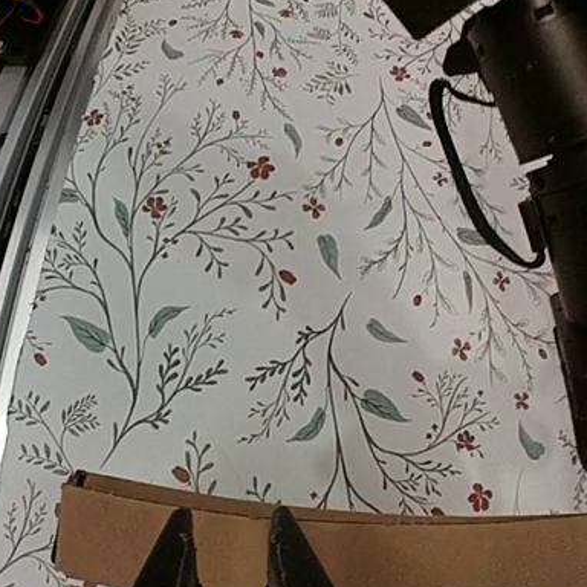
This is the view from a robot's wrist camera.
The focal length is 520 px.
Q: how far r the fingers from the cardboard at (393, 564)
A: 0.061 m
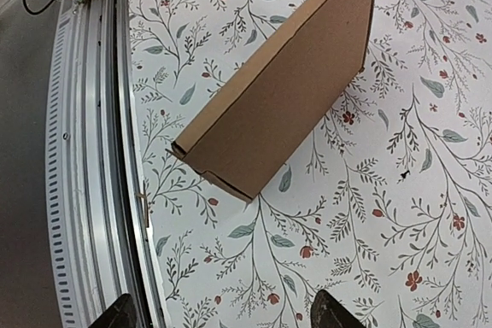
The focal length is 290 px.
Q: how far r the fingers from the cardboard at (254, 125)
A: 0.120 m
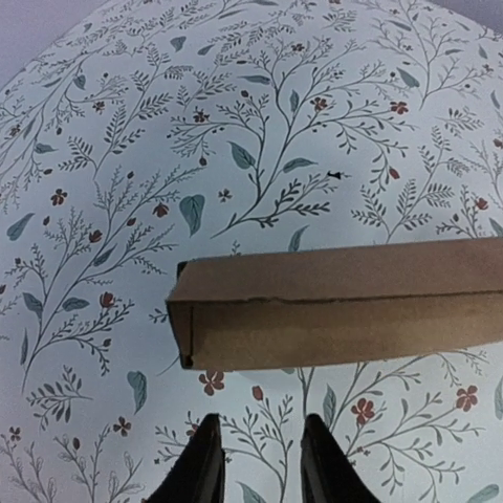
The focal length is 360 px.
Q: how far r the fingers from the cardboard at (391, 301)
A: 0.051 m
